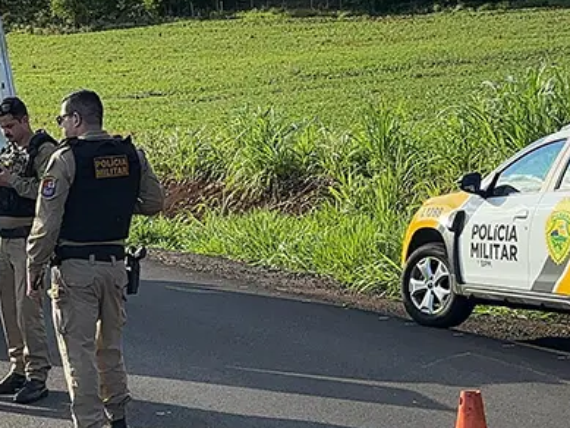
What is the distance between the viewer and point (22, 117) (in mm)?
8173

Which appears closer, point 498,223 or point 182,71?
point 498,223

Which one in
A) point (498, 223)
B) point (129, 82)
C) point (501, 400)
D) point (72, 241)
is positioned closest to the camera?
point (72, 241)

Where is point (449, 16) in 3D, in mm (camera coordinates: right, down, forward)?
(7112, -8704, 61238)

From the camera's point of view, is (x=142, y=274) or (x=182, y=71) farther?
(x=182, y=71)

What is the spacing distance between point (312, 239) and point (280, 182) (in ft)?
12.2

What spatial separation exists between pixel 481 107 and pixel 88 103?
368 inches

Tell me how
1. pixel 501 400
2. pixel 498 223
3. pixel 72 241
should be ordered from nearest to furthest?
pixel 72 241 < pixel 501 400 < pixel 498 223

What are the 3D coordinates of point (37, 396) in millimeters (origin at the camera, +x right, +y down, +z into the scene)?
(-1490, 1108, 8124)

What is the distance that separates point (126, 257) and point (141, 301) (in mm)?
4572

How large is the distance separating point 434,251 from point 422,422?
3.52 metres

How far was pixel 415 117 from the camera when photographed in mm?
19685

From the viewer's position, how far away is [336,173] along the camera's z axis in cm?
1748

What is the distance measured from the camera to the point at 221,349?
9.73 metres

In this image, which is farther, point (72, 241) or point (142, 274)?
point (142, 274)

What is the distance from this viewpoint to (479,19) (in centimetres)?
5773

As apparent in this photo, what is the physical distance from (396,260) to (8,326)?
5.61 m

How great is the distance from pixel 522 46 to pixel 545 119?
2897 cm

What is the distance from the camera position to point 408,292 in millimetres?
11346

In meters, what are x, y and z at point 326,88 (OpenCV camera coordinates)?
(1.05, -3.30, 36.09)

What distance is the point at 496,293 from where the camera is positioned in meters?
10.2

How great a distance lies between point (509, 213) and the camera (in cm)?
1020

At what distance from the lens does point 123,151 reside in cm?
700
